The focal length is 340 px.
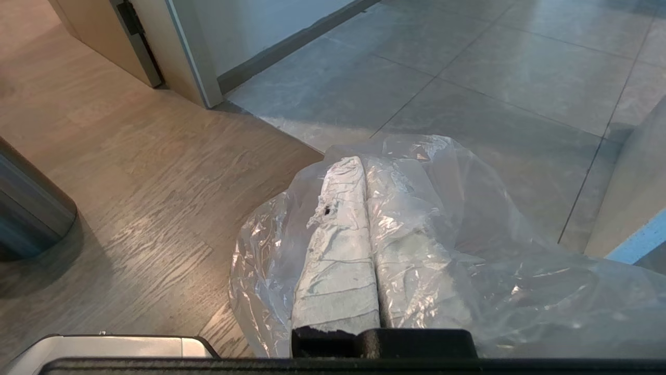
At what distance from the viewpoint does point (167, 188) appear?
1021 millimetres

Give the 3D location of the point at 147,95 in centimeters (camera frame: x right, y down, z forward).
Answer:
(-74.7, -38.6, 133.6)

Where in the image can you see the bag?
[469, 234]

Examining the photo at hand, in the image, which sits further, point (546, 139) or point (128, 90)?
point (128, 90)

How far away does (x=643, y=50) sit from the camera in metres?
1.486

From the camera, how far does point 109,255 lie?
87.8cm

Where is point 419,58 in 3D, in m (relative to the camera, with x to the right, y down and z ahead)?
(0.380, -0.586, 1.466)

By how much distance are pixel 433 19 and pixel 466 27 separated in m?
0.176

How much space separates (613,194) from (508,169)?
0.274 m

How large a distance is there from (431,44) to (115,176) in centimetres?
140.4

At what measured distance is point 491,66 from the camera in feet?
4.651

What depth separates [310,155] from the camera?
1085 millimetres

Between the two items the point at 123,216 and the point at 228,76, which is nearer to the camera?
the point at 123,216

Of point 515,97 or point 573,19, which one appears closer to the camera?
point 515,97

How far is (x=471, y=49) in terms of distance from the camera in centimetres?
150.9

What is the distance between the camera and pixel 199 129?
3.898 feet

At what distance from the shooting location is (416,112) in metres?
1.222

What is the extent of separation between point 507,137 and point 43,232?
4.611 feet
